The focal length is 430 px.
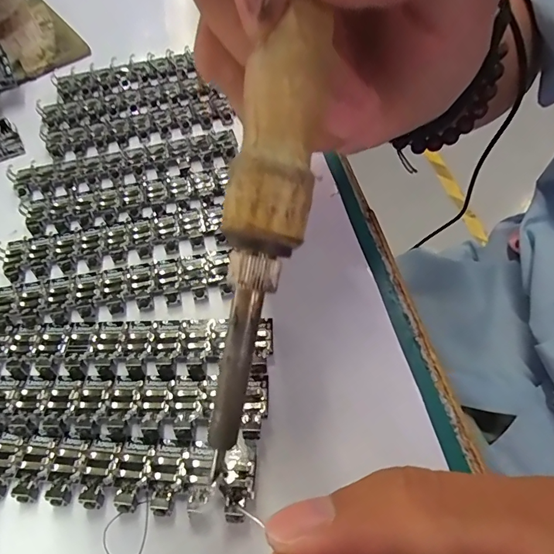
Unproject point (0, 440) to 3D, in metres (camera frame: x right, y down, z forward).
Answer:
(-0.094, 0.055, 0.131)

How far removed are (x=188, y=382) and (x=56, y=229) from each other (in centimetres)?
10.0

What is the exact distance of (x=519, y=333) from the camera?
325 mm

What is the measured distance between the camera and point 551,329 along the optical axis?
0.282 metres

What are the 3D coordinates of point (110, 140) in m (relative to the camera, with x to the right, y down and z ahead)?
(-0.087, -0.069, 0.229)

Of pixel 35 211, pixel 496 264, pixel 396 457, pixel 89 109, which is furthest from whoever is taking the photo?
pixel 496 264

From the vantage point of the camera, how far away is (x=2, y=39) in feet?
0.822

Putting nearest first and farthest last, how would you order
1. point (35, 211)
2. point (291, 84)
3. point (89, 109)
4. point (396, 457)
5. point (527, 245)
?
point (291, 84) → point (396, 457) → point (35, 211) → point (89, 109) → point (527, 245)

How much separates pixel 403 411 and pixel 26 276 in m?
0.160

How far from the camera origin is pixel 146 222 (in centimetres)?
19.2

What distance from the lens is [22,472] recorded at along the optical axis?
12.3cm

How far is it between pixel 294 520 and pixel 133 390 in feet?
0.259

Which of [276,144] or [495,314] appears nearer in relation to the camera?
[276,144]

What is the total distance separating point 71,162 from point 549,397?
12.51 inches

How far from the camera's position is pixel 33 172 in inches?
8.33

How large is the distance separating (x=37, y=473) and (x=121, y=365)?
1.77 inches

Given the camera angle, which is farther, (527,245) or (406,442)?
(527,245)

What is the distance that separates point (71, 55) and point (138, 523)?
0.902 feet

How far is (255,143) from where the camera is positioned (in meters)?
0.102

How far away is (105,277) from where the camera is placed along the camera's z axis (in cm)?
17.4

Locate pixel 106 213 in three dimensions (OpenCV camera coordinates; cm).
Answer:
(-7.8, -2.8, 19.5)

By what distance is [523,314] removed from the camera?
0.334m

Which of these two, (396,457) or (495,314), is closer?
(396,457)
